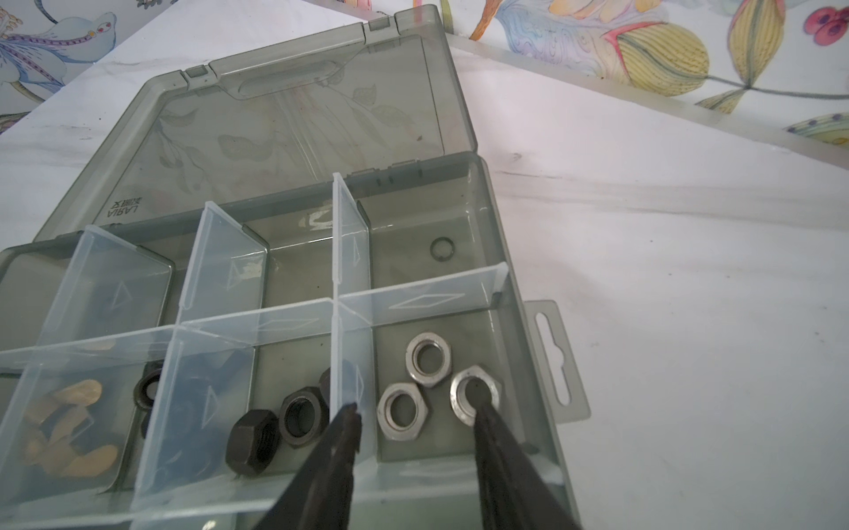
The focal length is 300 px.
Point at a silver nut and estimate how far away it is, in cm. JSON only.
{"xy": [399, 433], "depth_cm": 13.9}
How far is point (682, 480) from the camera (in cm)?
12.7
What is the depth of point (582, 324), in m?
0.16
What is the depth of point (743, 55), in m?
0.20
